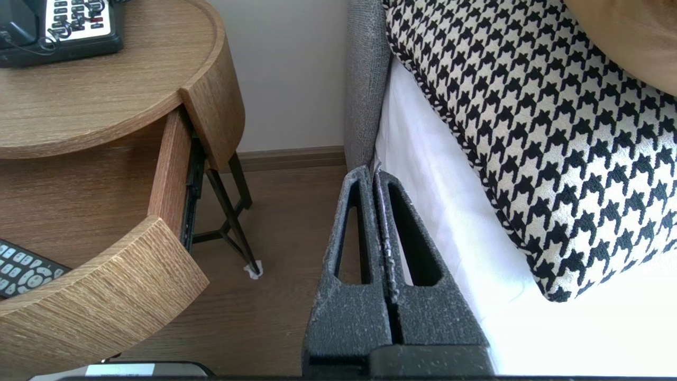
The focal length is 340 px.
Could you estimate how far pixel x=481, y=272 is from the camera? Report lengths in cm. 24.3 centimeters
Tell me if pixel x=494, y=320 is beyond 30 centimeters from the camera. No
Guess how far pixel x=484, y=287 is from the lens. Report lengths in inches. 9.4 inches
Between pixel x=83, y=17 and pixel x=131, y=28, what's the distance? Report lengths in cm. 5.8 centimeters
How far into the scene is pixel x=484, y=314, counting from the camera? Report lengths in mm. 236 millimeters
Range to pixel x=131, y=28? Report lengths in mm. 461 millimeters
